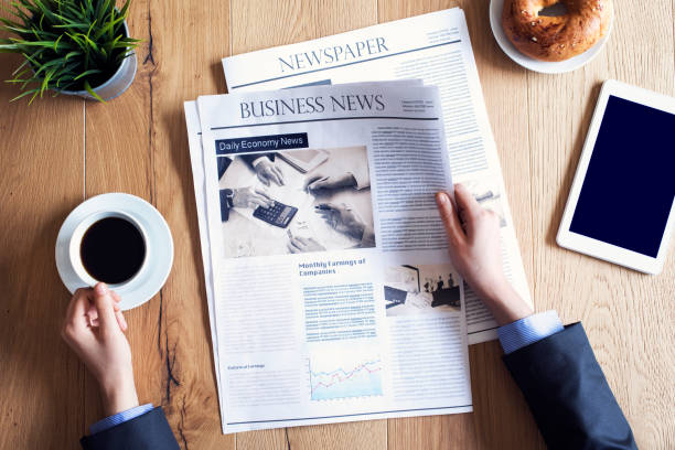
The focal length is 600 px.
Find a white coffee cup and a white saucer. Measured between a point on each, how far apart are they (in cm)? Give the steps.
White coffee cup: pixel (78, 243), depth ≈ 70.9 cm
White saucer: pixel (153, 246), depth ≈ 72.7 cm
Difference in the image plane ≈ 8.3 cm
Depth difference = 72.7 − 70.9 = 1.8 cm
Straight-line distance = √(difference in the image plane² + depth difference²) = √(8.3² + 1.8²) = 8.5 cm
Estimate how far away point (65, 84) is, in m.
0.709
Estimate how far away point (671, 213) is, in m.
0.768
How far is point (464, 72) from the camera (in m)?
0.783
